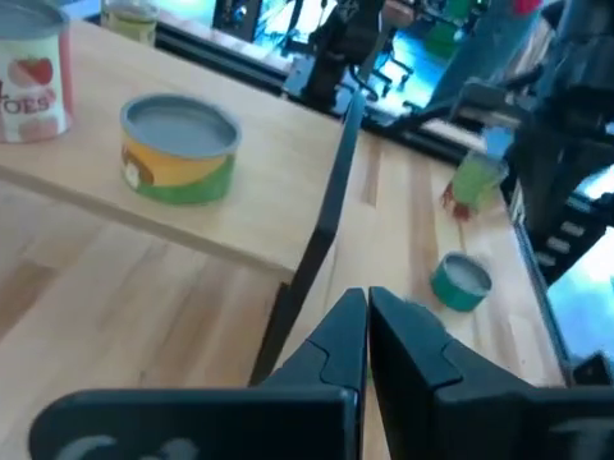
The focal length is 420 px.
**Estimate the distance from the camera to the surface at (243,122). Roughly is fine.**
Somewhere near 323 millimetres.

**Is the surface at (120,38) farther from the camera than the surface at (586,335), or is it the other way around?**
The surface at (586,335) is further.

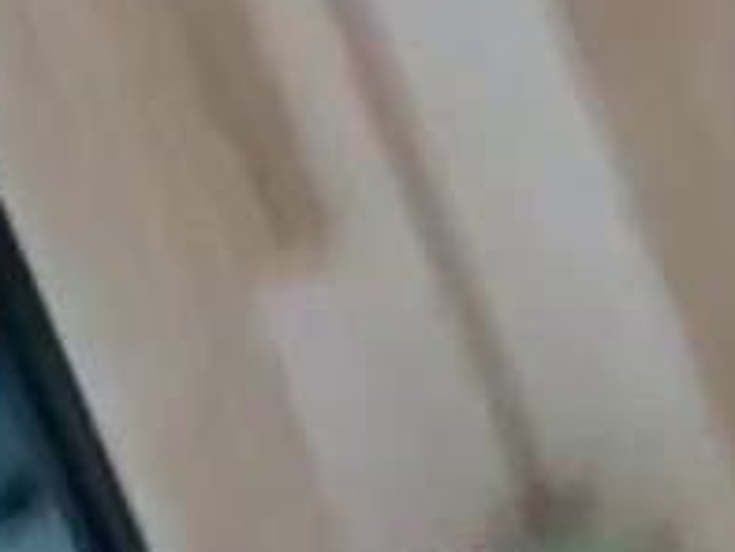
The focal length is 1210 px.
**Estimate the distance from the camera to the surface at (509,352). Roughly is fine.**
Somewhere near 265 millimetres.

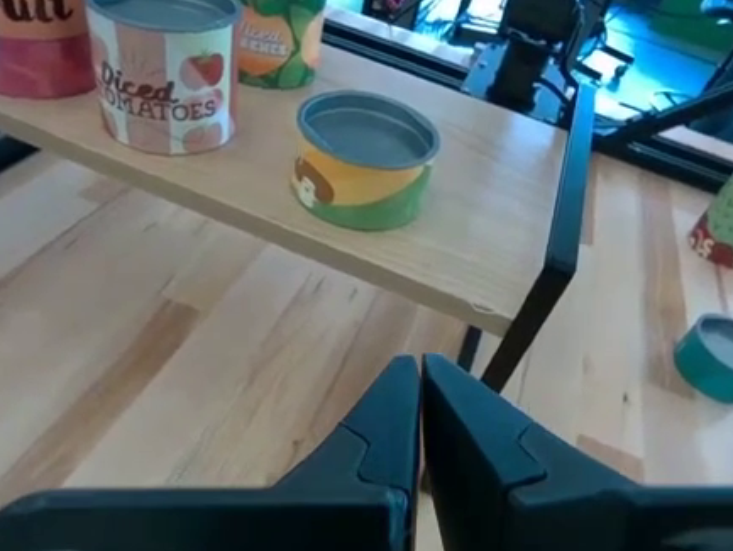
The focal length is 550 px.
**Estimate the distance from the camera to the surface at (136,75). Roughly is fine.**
Somewhere near 227 millimetres.

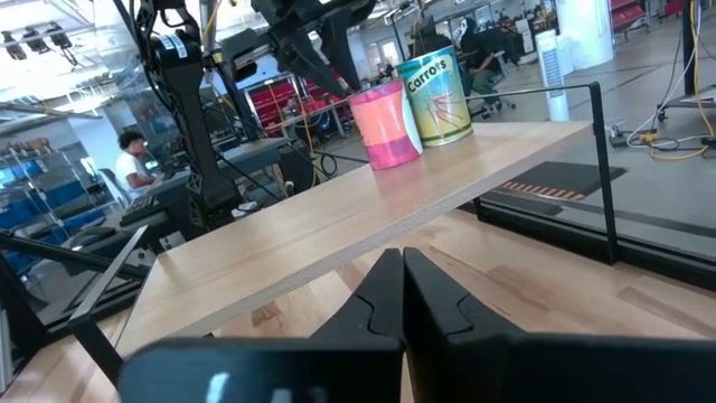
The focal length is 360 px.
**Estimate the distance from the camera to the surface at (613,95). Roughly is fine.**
Somewhere near 3685 millimetres.

